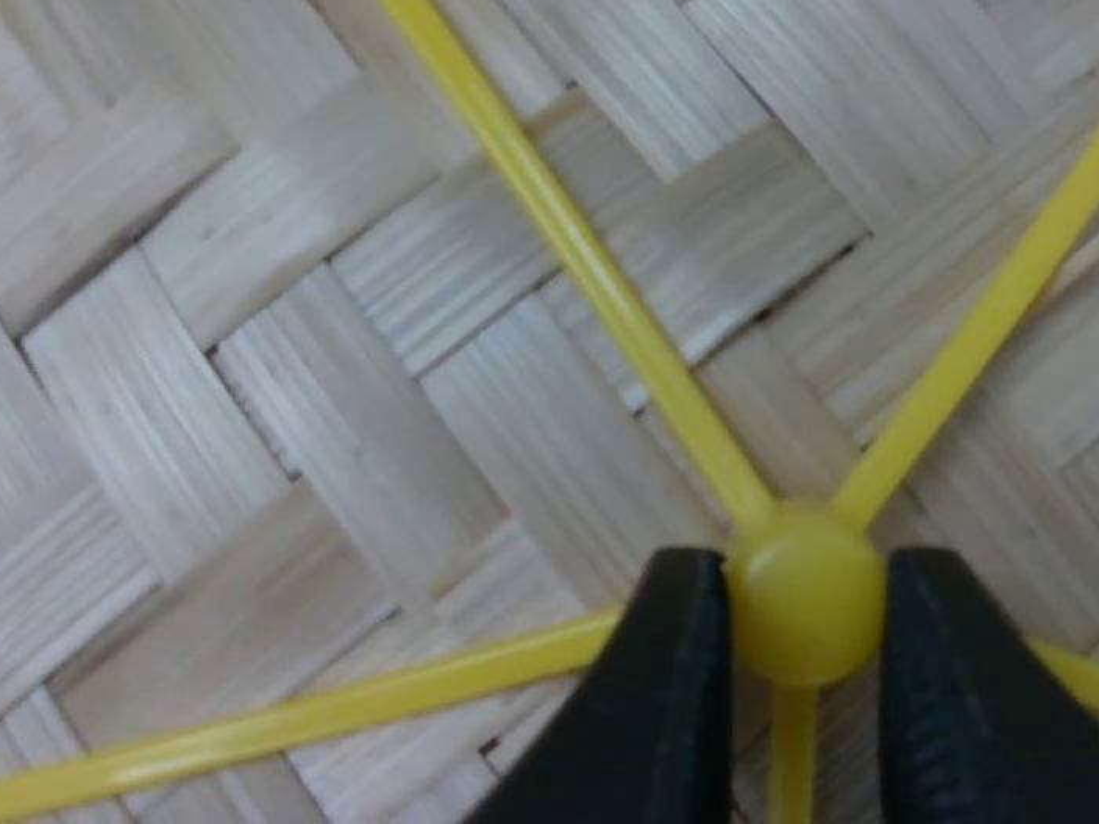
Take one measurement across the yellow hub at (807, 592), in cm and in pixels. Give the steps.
Physical span: about 1.6 cm
Edge pixels: (797, 501), (818, 687)
Span in the image = sqrt((818 - 797)^2 + (687 - 501)^2) = 187 px
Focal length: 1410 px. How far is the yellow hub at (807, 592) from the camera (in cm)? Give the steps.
Depth = focal length * physical span / span in the image = 1410 * 1.6 / 187 = 12.1 cm
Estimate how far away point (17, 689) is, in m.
0.125
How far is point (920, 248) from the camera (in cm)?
14.1
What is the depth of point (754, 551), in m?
0.123
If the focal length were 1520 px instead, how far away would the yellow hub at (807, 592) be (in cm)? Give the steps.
Depth = focal length * physical span / span in the image = 1520 * 1.6 / 187 = 13.0 cm
